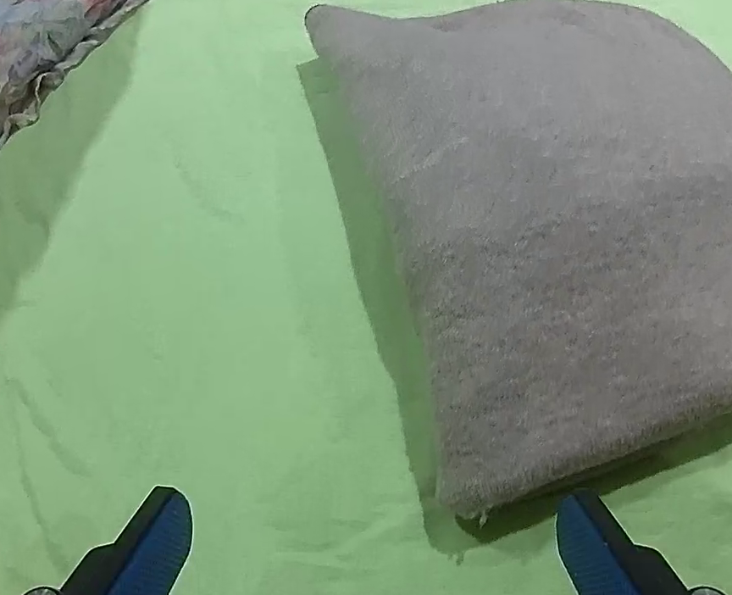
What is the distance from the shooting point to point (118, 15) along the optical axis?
0.449 m

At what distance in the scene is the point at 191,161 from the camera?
311mm

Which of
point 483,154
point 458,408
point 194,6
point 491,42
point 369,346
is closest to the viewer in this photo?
point 458,408

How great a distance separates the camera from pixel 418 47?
0.808 feet

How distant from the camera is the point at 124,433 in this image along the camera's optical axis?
0.200 meters

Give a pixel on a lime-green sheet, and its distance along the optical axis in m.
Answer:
[148,306], 0.242 m

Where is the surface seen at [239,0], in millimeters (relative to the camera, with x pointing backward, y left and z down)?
(-427, 119, -283)

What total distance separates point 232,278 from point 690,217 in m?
0.204

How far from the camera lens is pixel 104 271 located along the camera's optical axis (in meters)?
0.263

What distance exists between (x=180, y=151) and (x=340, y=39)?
4.90 inches

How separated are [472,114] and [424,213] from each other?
0.053 metres

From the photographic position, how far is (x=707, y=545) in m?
0.140

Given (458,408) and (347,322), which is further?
(347,322)

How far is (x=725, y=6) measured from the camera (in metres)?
0.376

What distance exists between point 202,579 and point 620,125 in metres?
0.243

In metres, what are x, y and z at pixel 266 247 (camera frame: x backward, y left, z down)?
(-0.253, 0.049, -0.025)

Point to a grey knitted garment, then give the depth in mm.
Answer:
[589,257], 168 mm

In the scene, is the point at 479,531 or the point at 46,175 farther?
the point at 46,175

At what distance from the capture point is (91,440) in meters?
0.199
